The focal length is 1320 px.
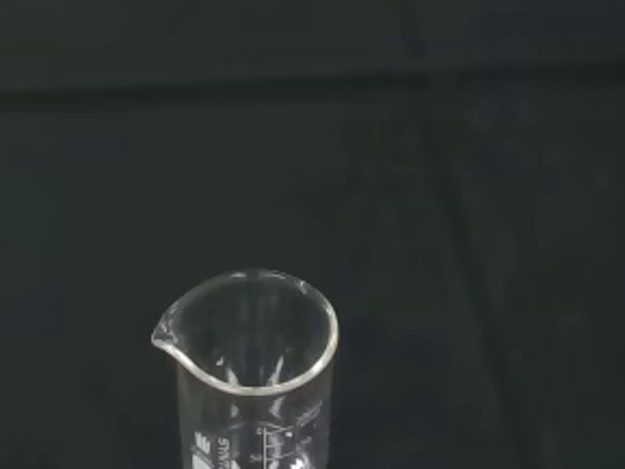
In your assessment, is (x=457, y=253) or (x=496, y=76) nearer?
(x=457, y=253)

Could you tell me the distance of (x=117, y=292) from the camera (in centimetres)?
66.9

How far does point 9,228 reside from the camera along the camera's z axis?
69.7 cm

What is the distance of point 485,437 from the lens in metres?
0.622

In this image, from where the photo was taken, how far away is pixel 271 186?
73.0 cm

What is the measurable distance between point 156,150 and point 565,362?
25.3 cm

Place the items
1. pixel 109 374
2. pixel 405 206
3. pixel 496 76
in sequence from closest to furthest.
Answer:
pixel 109 374 < pixel 405 206 < pixel 496 76

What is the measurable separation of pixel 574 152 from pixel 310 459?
28.4cm

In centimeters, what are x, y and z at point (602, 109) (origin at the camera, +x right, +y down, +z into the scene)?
(17.0, -7.5, 79.4)

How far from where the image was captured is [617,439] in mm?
626

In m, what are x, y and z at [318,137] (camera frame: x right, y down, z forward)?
(0.004, -0.056, 0.763)

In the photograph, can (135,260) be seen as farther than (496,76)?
No

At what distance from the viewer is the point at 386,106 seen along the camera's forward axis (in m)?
0.785

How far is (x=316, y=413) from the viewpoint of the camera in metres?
0.556

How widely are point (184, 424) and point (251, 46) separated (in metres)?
0.331

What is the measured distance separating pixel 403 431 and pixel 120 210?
0.200 metres

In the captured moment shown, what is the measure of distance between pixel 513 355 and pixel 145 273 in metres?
0.188

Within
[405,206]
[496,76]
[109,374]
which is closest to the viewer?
[109,374]

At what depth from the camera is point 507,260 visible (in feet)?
2.304

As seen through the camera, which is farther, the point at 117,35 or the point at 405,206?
the point at 117,35

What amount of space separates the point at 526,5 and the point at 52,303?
0.385 metres

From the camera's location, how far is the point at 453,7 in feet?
2.821

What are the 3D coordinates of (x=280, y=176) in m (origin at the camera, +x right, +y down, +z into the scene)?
(-0.018, -0.033, 0.738)
